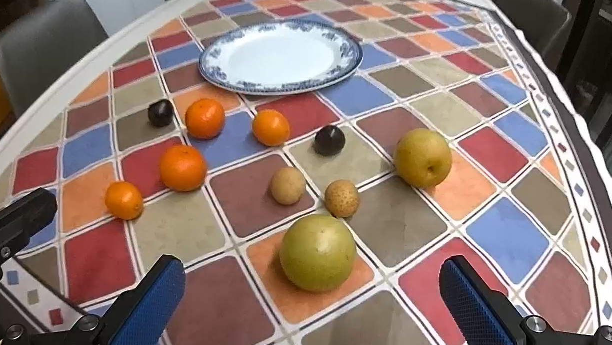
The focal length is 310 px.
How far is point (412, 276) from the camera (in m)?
0.198
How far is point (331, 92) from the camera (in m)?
0.345
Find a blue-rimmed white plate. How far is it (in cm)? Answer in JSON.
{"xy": [295, 56], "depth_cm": 39.9}
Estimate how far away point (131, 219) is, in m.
0.223
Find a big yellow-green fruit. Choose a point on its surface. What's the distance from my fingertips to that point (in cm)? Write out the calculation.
Where the fingertips would meet: pixel (314, 250), depth ≈ 12.9 cm
Big yellow-green fruit: pixel (317, 248), depth ≈ 17.3 cm
Forward = object depth - fingertip depth = 17.3 - 12.9 = 4.4 cm
Right of the fingertips ≈ 0.2 cm
Down from the fingertips ≈ 1.1 cm
Straight-line distance = √(forward² + right² + down²) = √(4.4² + 0.2² + 1.1²) = 4.5 cm
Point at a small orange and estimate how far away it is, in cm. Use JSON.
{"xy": [183, 169], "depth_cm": 22.6}
